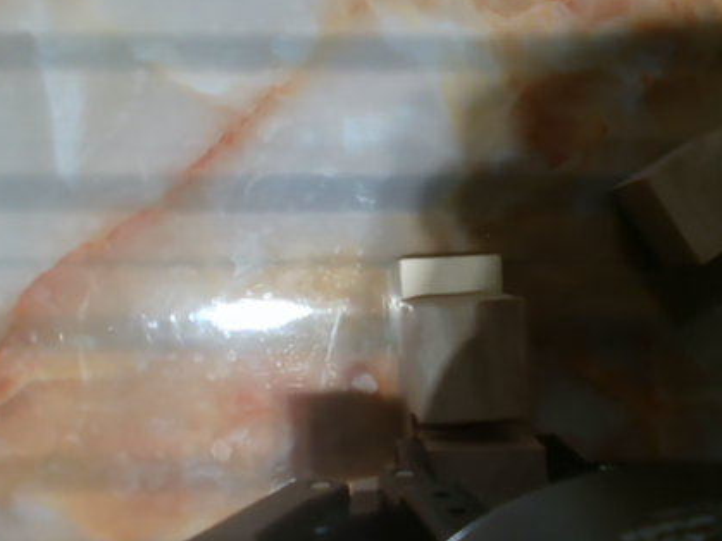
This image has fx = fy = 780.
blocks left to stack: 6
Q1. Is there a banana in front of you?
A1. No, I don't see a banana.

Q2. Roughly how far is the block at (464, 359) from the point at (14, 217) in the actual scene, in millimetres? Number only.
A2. 152

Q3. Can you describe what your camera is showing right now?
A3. I see a few pale blocks on a shiny, marble-patterned surface, with part of a dark gripper at the bottom edge.

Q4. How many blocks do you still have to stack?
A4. 6 blocks

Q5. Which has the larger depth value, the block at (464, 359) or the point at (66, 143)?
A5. point at (66, 143)

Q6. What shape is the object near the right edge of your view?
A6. Box-shaped, like a block

